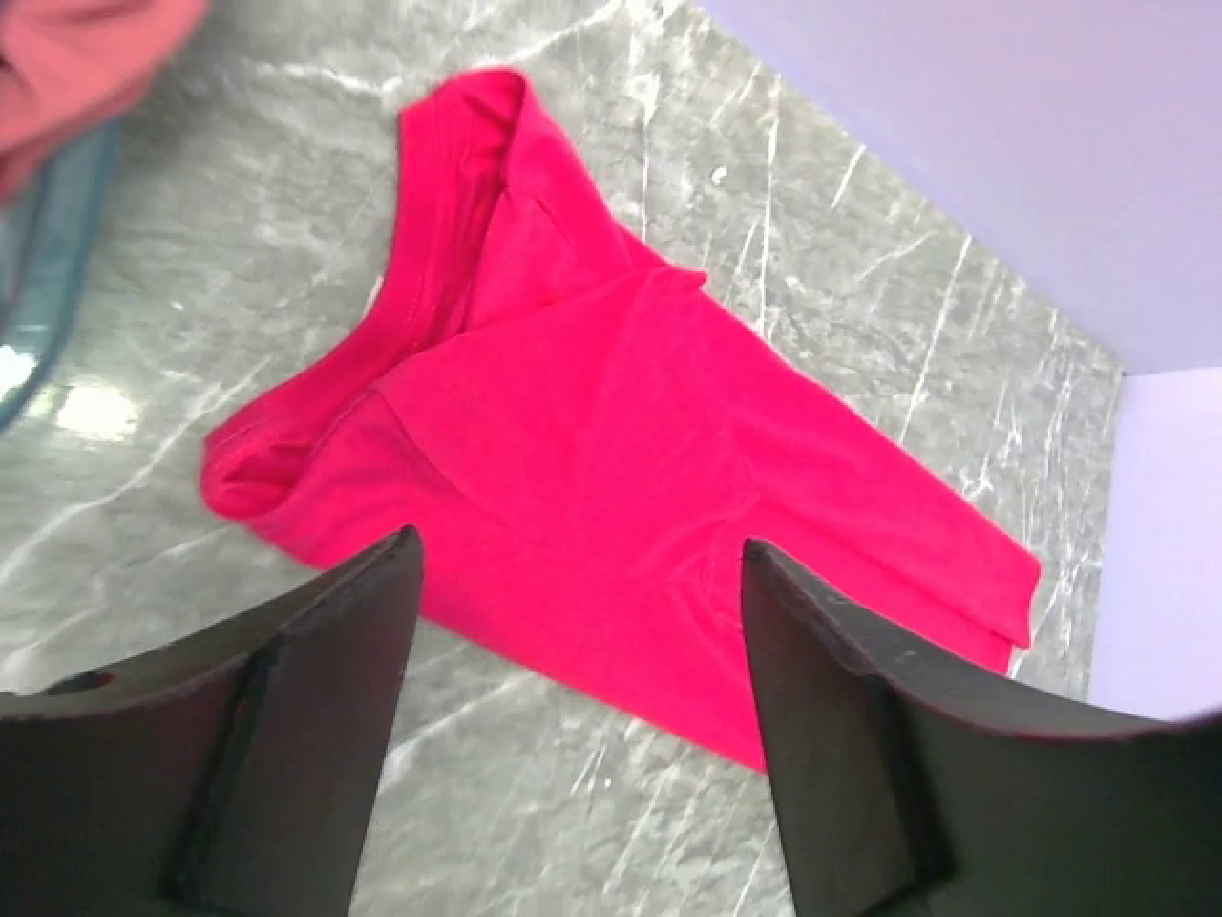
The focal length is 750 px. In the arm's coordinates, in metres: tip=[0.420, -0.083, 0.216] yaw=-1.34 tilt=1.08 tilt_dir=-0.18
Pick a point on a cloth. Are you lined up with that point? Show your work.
Cloth: pixel (79, 58)
Where the gripper would land if lowered vertically: (310, 527)
Error right in the picture ≈ -0.087 m
Error up in the picture ≈ 0.121 m
Picture right, in the arm's axes = (cos(yaw), sin(yaw)) = (cos(-1.34), sin(-1.34)) = (0.229, -0.973)
Picture up, in the arm's axes = (-sin(yaw), cos(yaw)) = (0.973, 0.229)
Move = error right × picture right + error up × picture up = -0.087 × (0.229, -0.973) + 0.121 × (0.973, 0.229) = (0.098, 0.112) m
Target = tip + move = (0.420, -0.083) + (0.098, 0.112) = (0.518, 0.029) m
Distance to move = √(0.098² + 0.112²) = 0.149 m
Lined up (within 0.02 m)? 0.149 ≥ 0.02, so no
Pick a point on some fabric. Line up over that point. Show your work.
Fabric: pixel (541, 400)
Where the gripper would land if lowered vertically: (310, 527)
Error right in the picture ≈ 0.104 m
Error up in the picture ≈ 0.062 m
Picture right, in the arm's axes = (cos(yaw), sin(yaw)) = (cos(-1.34), sin(-1.34)) = (0.229, -0.973)
Picture up, in the arm's axes = (-sin(yaw), cos(yaw)) = (0.973, 0.229)
Move = error right × picture right + error up × picture up = 0.104 × (0.229, -0.973) + 0.062 × (0.973, 0.229) = (0.084, -0.087) m
Target = tip + move = (0.420, -0.083) + (0.084, -0.087) = (0.504, -0.170) m
Distance to move = √(0.084² + (-0.087)²) = 0.121 m
Lined up before the move (within 0.02 m)? 0.121 ≥ 0.02, so no
